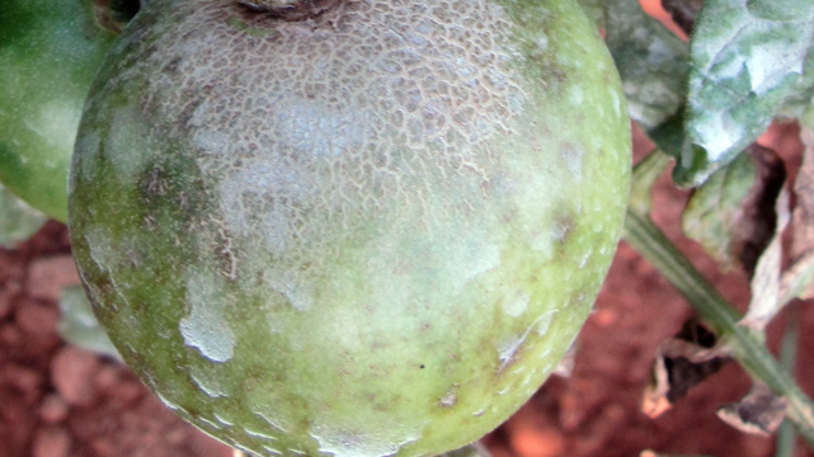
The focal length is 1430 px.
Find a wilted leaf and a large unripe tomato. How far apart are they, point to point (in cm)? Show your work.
Wilted leaf: at (644, 51), depth: about 21.6 cm
Large unripe tomato: at (356, 199), depth: about 16.1 cm
Offset in the image plane: about 4.9 cm
Depth offset = 21.6 - 16.1 = 5.5 cm
Distance = sqrt(offset in the image plane^2 + depth offset^2) = sqrt(4.9^2 + 5.5^2) = 7.4 cm
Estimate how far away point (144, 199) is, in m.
0.17
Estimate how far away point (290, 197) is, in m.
0.16
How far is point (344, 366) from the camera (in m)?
0.16
